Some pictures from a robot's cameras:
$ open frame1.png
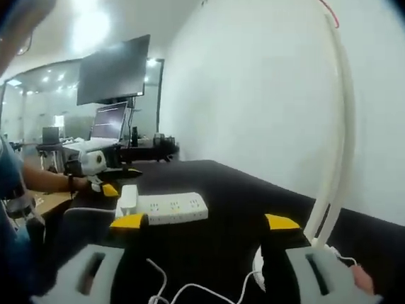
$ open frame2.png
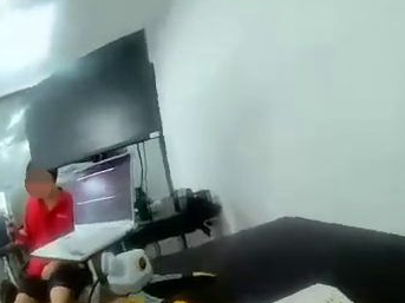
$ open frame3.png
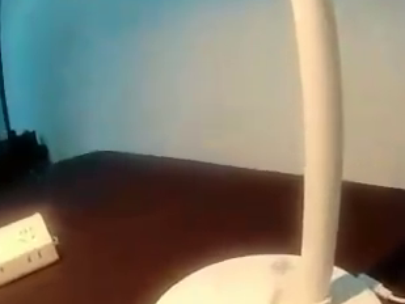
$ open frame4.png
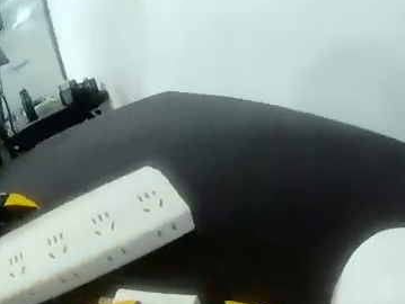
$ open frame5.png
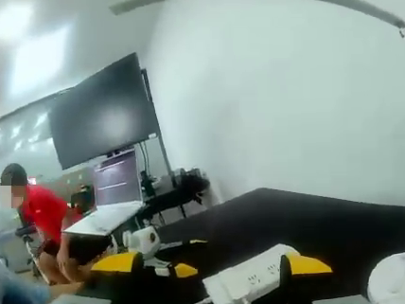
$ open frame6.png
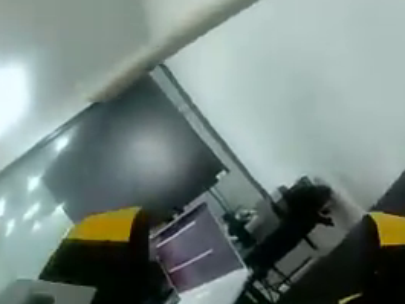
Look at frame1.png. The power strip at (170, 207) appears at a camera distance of 0.30 m.
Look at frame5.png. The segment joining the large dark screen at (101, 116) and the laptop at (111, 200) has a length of 0.40 m.
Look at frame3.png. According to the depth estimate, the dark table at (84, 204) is 0.39 m from the camera.
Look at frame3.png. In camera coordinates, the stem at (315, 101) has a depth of 0.11 m.
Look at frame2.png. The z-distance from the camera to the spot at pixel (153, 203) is 1.78 m.
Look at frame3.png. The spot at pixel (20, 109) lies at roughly 1.73 m from the camera.
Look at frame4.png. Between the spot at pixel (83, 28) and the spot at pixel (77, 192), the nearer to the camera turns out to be the spot at pixel (77, 192).
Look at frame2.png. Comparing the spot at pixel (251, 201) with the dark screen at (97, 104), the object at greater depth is the spot at pixel (251, 201).
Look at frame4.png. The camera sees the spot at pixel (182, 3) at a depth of 0.58 m.
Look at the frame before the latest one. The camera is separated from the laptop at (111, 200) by 0.87 m.
